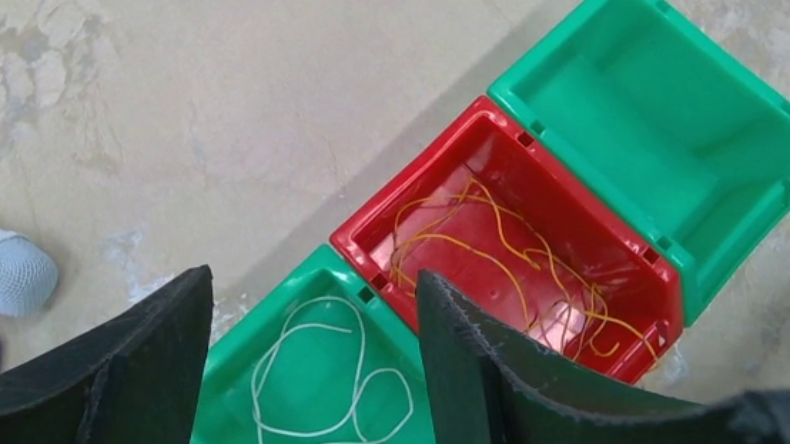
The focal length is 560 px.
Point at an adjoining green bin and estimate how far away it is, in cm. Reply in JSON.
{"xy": [658, 120], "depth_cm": 38.2}
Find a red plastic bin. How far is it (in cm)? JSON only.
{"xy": [484, 149], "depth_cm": 33.0}
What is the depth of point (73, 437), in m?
0.070
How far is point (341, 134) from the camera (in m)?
0.386
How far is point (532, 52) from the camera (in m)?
0.313
